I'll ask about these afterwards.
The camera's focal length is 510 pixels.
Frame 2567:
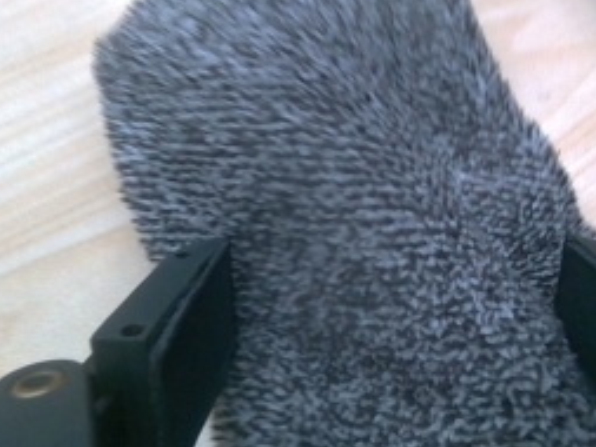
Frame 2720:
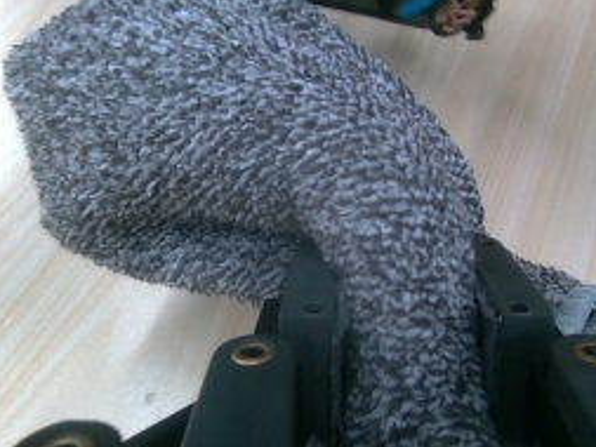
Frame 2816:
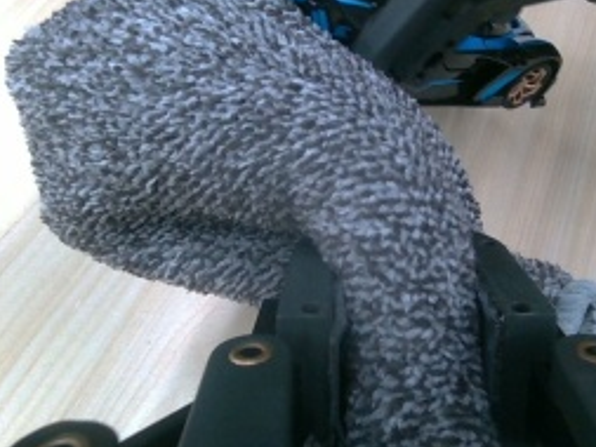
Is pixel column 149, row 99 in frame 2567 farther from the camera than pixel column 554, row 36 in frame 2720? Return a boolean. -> false
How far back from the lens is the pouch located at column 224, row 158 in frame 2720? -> about 82 mm
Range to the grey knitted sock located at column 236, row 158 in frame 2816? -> about 87 mm
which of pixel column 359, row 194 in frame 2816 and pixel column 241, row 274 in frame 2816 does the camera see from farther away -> pixel column 241, row 274 in frame 2816
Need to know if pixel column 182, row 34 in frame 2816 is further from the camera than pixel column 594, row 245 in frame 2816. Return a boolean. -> false
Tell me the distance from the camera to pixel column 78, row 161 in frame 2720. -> about 87 mm
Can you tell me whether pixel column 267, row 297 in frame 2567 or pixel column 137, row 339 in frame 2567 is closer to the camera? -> pixel column 137, row 339 in frame 2567
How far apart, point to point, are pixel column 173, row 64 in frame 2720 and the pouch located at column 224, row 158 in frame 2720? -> about 16 mm
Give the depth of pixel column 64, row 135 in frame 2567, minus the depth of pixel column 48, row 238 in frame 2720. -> -48 mm
